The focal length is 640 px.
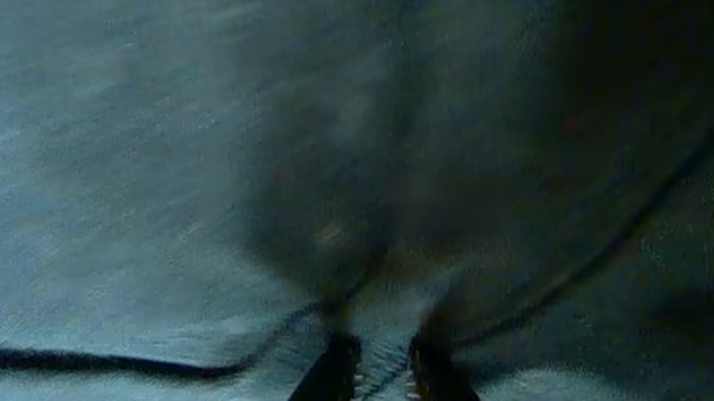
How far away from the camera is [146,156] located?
0.315 ft

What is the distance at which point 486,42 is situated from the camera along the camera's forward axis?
0.263 ft

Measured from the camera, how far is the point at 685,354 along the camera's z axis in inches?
4.10

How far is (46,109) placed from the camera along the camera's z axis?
3.69 inches

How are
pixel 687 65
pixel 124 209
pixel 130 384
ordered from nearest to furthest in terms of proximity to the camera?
pixel 687 65 → pixel 124 209 → pixel 130 384

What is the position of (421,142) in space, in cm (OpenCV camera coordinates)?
(0.9, -0.8, 9.1)

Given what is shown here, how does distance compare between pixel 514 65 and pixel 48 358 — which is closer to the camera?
pixel 514 65

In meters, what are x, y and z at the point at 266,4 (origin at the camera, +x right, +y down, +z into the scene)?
(-0.012, -0.025, 0.081)

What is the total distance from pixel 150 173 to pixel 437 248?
4.5 centimetres

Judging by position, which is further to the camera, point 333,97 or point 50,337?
point 50,337

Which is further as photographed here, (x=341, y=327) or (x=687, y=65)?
(x=341, y=327)

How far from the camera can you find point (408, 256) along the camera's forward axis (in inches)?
3.99

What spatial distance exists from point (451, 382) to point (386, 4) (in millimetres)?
48

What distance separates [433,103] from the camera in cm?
8.7

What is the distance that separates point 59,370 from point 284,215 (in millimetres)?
58

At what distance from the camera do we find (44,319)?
0.116 meters

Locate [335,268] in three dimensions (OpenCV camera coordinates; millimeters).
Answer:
(-3, 11, 103)

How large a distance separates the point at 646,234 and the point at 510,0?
0.042 meters

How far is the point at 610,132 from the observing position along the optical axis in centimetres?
8.5

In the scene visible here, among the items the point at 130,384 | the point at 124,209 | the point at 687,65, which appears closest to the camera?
the point at 687,65

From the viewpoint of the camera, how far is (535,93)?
83 mm

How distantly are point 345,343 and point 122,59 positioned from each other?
5.2cm
